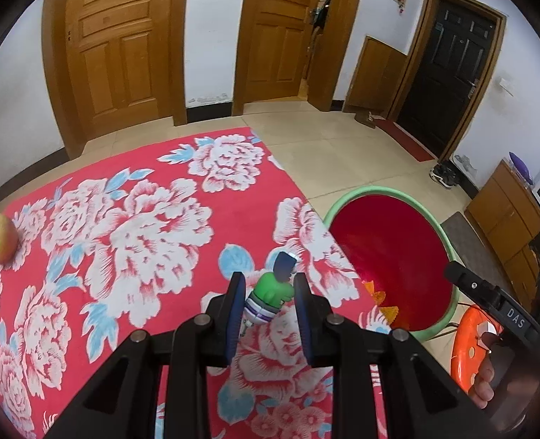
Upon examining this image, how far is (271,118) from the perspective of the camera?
1604 millimetres

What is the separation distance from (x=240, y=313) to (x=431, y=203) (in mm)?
1635

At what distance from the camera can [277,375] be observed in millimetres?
138

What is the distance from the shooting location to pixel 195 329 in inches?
2.76

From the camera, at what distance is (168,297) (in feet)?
0.542

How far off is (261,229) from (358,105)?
232.6 centimetres

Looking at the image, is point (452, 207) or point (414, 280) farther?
point (452, 207)

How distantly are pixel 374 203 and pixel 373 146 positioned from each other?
60.59 inches

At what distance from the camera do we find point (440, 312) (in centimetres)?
22.0

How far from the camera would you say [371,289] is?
461mm

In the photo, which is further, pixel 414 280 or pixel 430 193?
pixel 430 193

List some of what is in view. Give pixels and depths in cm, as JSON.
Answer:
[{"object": "red bin", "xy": [391, 258], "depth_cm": 40.7}, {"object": "small green-and-purple bottle", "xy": [271, 300], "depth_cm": 11.9}, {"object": "floral tablecloth", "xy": [133, 219], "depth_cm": 21.0}]

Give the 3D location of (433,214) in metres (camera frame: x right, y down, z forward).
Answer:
(1.098, -0.036, 1.157)

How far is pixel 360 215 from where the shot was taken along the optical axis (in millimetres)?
350

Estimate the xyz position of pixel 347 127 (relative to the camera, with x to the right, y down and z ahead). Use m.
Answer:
(0.692, -0.826, 1.730)

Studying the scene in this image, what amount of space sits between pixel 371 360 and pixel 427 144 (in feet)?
8.759

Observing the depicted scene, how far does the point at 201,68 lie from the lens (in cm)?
113.8

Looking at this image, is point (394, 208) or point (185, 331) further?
point (394, 208)
